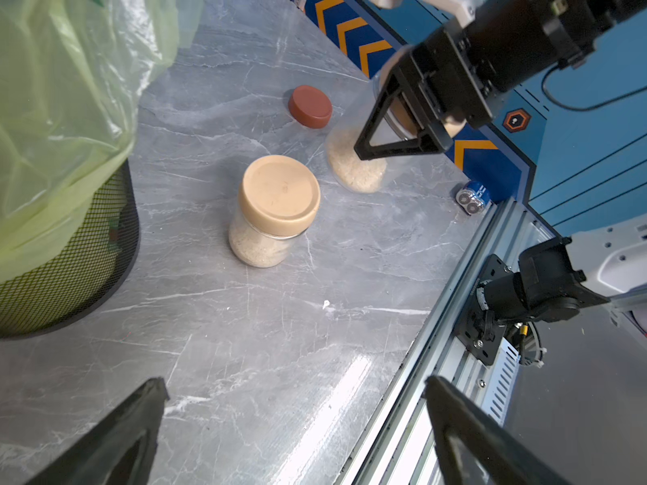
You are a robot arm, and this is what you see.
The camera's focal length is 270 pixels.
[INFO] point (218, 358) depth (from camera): 11.1 in
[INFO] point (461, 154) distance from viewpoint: 27.3 in
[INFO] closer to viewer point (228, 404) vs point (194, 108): point (228, 404)
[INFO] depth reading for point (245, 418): 10.7 in
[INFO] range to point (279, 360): 12.2 in
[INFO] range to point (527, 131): 23.5 in
